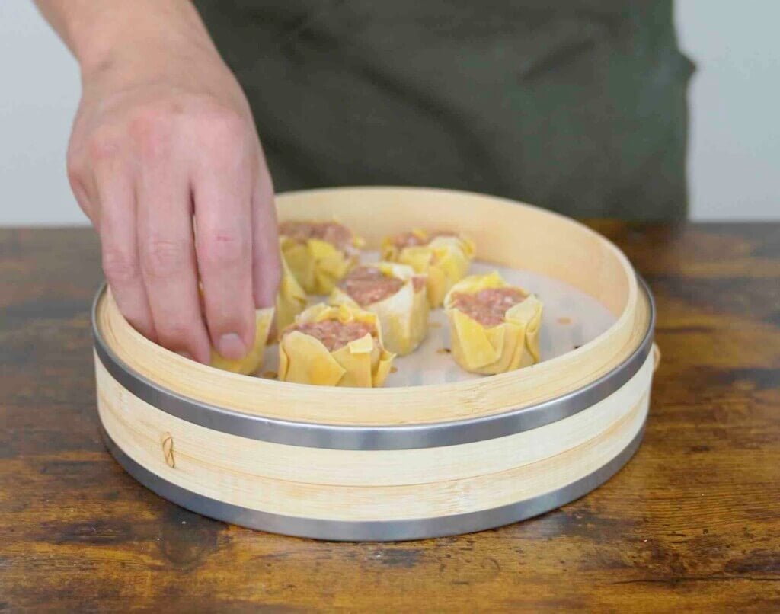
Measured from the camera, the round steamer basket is 59 cm away.
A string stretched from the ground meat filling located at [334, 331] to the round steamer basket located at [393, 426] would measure 11 cm.
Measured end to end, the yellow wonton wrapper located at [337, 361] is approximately 5 cm.
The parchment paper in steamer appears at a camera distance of 74 cm.
